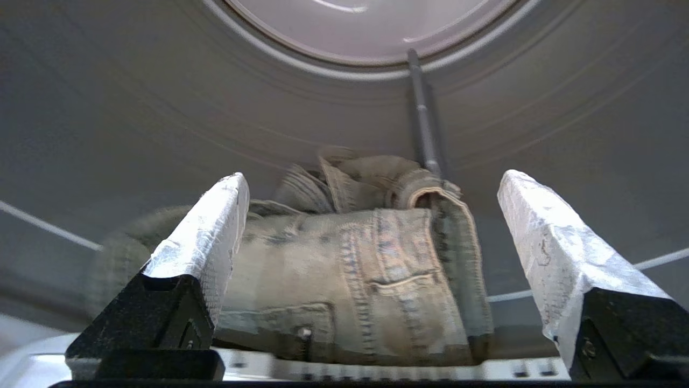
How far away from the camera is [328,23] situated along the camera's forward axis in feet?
1.997

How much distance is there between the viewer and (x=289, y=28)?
2.010 feet

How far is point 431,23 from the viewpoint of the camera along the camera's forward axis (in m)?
0.585

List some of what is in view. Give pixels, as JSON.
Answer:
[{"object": "dryer drum", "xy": [161, 108]}, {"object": "faded denim garment", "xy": [355, 280]}]

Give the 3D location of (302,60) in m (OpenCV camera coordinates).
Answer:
(-0.074, -0.235, 0.613)

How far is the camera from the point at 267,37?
608 millimetres

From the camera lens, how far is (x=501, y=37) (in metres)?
0.568

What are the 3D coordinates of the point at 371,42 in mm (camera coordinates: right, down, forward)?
(48, -268, 618)

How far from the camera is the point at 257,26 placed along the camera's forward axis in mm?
601

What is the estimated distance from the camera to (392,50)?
0.618 m

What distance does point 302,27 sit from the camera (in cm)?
61.2
